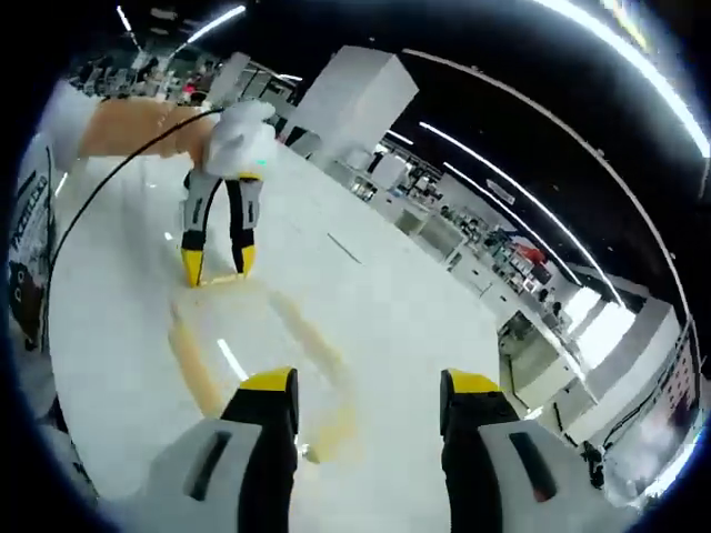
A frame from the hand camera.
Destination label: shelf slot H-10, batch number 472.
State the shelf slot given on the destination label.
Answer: The shelf slot is H-10.
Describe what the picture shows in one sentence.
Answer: A fisheye view over a white table shows a person's arm with a yellow-tipped gripper touching a tan rectangular outline, with a large, brightly lit room behind.
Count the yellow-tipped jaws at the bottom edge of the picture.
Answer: There are two yellow-tipped jaws at the bottom edge.
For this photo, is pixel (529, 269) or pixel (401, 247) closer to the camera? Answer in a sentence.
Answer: Comparing how far pixel (529, 269) and pixel (401, 247) are from the camera, the nearer is pixel (401, 247).
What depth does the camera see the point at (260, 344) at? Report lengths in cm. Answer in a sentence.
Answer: The depth of the point at (260, 344) is 21.3cm.
